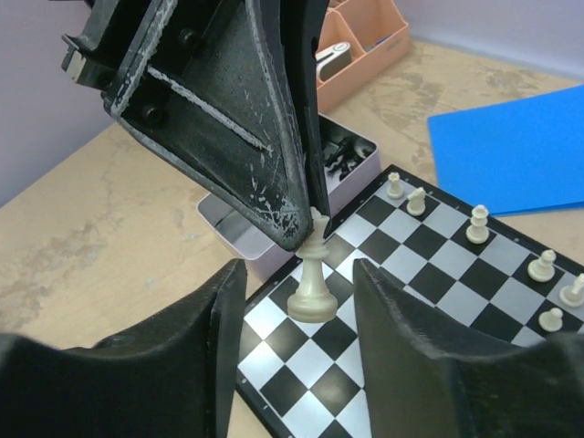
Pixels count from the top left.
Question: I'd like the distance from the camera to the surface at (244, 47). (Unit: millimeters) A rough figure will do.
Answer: 136mm

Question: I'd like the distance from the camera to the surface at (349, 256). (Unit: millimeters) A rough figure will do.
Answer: 396mm

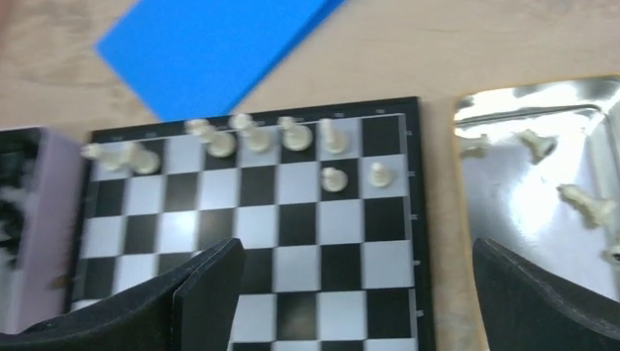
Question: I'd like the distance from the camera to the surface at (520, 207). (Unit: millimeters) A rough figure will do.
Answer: 287mm

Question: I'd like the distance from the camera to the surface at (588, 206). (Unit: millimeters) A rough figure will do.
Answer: 271mm

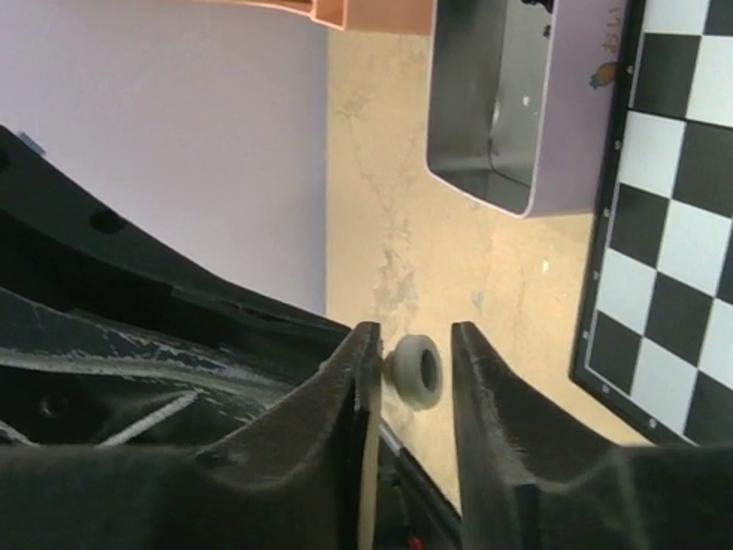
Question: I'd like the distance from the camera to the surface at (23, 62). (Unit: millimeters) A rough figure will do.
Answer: 630mm

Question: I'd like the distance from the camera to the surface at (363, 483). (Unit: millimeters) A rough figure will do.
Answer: 97mm

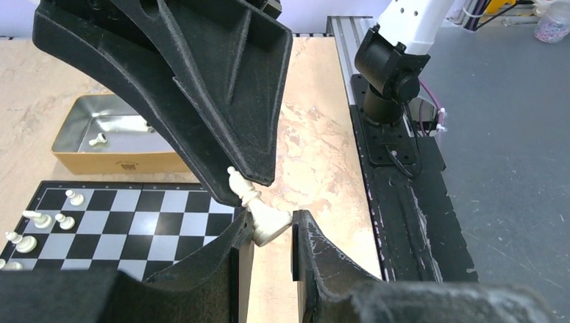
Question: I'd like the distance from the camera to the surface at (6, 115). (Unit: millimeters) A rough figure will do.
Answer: 531mm

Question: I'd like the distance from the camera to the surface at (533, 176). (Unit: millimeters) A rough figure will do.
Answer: 451mm

